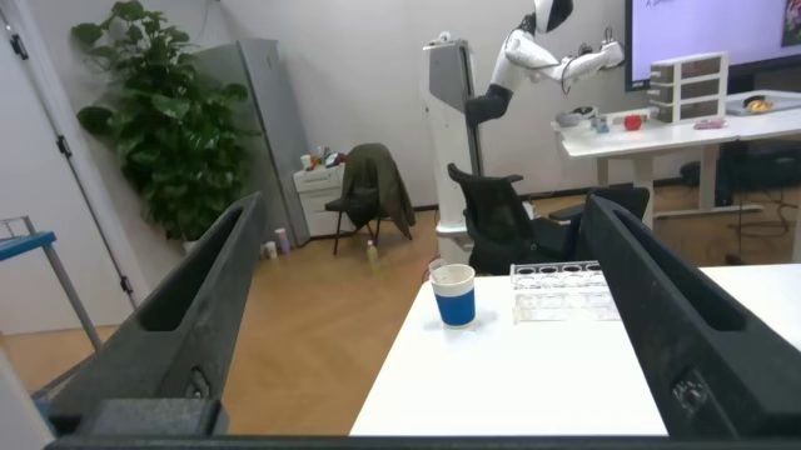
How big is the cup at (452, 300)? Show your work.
Physical size ≈ 10.4 cm
Endpoints: (451, 265), (453, 325)
Apparent size = sqrt((453 - 451)^2 + (325 - 265)^2) = 60 px
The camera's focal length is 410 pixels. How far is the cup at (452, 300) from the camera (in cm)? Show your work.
Distance = focal length * physical size / apparent size = 410 * 10.4 / 60 = 71.1 cm
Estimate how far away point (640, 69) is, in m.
2.66
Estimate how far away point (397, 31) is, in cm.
330.1
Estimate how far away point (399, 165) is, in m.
3.71
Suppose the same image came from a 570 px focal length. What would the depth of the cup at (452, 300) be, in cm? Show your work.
Distance = focal length * physical size / apparent size = 570 * 10.4 / 60 = 98.8 cm
